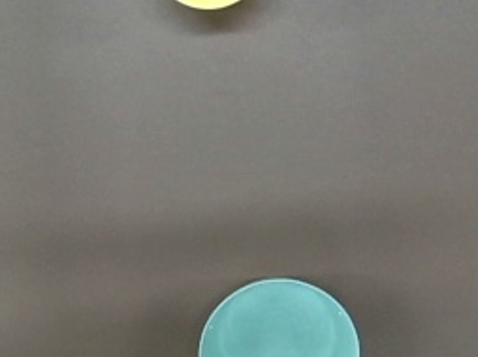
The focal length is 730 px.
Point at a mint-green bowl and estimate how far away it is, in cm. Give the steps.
Position in the image: (279, 356)
Opposite edges: (200, 354), (358, 354)
Size in pixels = 358 − 200 = 158 px
True size ≈ 12.4 cm
Depth = focal length × true size ÷ size in pixels = 730 × 12.4 ÷ 158 = 57.3 cm
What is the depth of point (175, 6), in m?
0.549
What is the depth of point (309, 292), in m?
0.582
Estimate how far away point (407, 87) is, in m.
0.560
